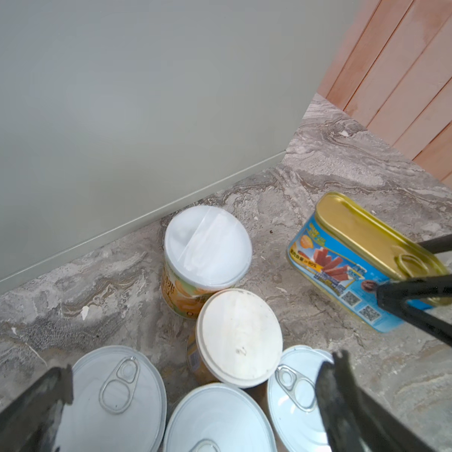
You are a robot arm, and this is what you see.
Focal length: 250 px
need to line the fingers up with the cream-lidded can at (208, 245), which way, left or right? Right.
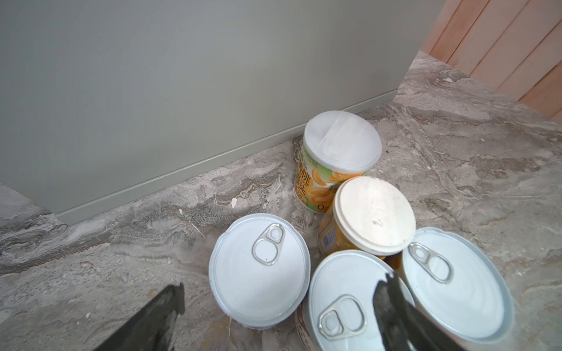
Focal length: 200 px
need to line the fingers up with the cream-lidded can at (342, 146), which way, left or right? Right.
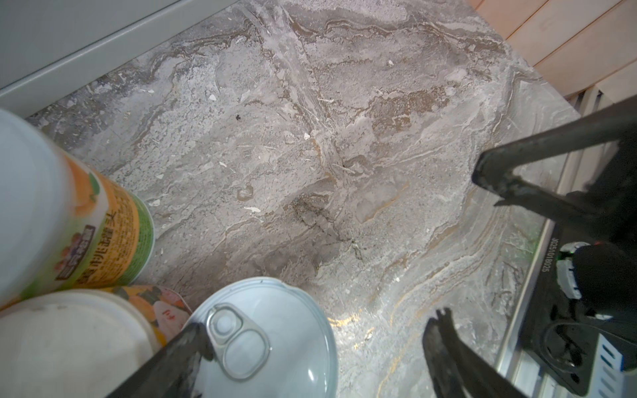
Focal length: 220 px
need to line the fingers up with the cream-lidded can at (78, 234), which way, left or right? Left.
